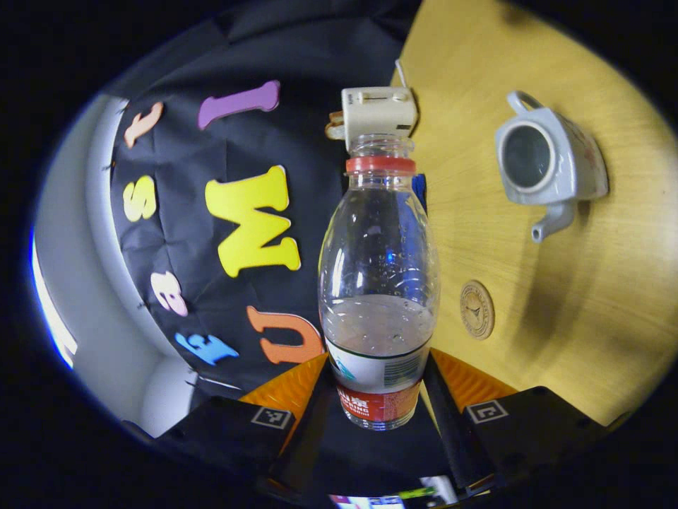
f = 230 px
Prompt: Which is closest to the camera between the spot at (288, 244) and the spot at (232, 312)? Use a full sentence.
Response: Of the spot at (288, 244) and the spot at (232, 312), the lower depth value goes to the spot at (288, 244).

Prompt: farther from camera: the spot at (560, 288) than the spot at (477, 341)?
Response: no

Prompt: Figure out whether the spot at (277, 168) or the spot at (374, 155) is nearer the camera. Use a full sentence.
Response: Weighing the spot at (374, 155) against the spot at (277, 168) for camera distance, the nearer is the spot at (374, 155).

Prompt: Say the depth of the spot at (529, 297). Use a full sentence.
Response: The spot at (529, 297) lies at roughly 0.156 metres from the camera.

Prompt: How far apart, point to point, are the spot at (277, 168) and the spot at (560, 288)? Use a full sentence.
Response: Between the spot at (277, 168) and the spot at (560, 288), the distance is 0.670 metres.

